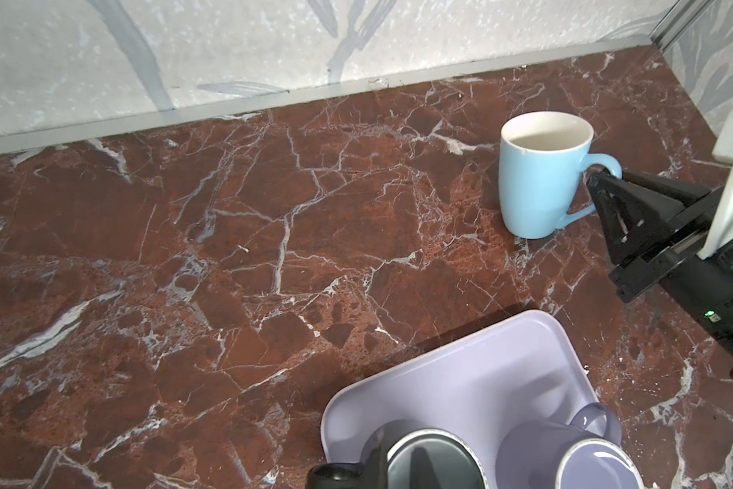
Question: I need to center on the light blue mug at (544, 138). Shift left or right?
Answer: Right

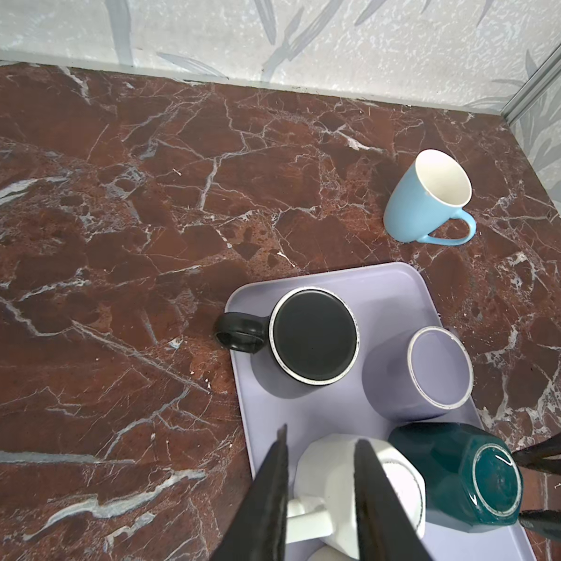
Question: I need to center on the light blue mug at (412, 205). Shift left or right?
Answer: Right

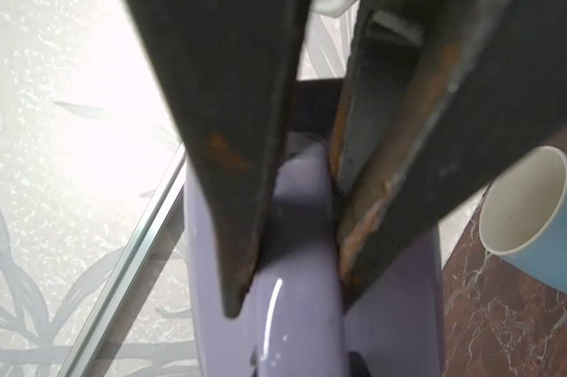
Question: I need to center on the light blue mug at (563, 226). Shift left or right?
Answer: Right

